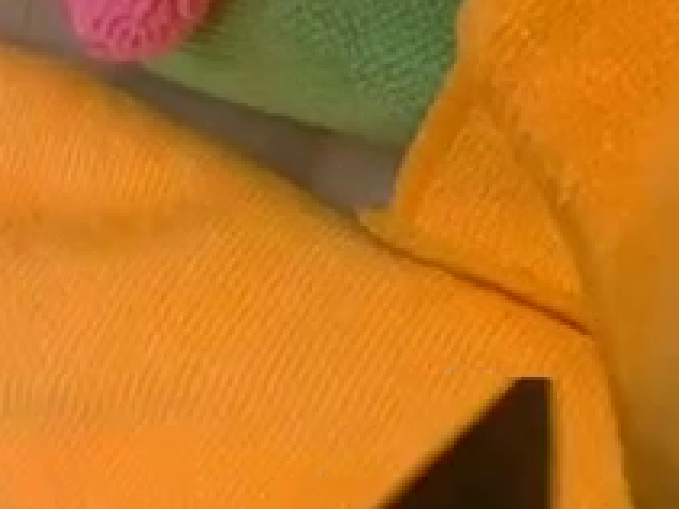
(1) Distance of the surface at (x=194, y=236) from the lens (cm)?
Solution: Its depth is about 20.2 cm.
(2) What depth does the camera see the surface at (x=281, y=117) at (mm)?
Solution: It's about 211 mm away.
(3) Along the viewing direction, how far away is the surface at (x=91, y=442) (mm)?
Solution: Maybe 203 mm.
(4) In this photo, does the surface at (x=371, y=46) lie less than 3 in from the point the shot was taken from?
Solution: No.
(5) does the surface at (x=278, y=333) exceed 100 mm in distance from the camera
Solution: Yes.
